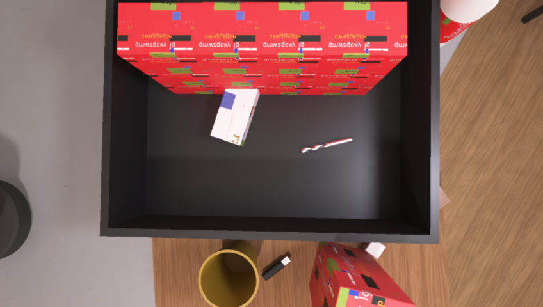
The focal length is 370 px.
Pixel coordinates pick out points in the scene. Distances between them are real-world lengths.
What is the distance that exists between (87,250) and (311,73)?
1.406ft

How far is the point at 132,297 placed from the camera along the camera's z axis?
1.845 ft

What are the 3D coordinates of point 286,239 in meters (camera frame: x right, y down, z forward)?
(0.018, 0.101, 0.436)

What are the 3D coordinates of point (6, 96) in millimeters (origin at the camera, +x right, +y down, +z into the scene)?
(-414, -89, 578)

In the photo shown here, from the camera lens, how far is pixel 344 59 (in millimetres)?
376

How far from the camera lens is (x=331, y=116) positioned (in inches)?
21.80

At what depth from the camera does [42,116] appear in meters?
0.575

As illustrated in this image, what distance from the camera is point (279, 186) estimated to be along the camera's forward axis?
1.818ft

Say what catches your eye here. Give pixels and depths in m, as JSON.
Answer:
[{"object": "box", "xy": [352, 279], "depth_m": 0.372}, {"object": "plug", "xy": [275, 268], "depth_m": 0.542}]

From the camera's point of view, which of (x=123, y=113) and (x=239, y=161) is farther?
(x=239, y=161)

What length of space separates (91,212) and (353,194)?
39.8 cm

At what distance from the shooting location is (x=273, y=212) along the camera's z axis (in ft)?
1.817

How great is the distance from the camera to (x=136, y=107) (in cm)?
52.4

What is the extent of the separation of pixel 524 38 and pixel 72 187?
1.653 m

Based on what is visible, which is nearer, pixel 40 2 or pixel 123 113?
pixel 123 113

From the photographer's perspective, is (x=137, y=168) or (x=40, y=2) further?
(x=40, y=2)

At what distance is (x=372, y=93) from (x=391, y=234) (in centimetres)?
22.0

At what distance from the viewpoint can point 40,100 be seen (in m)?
0.576
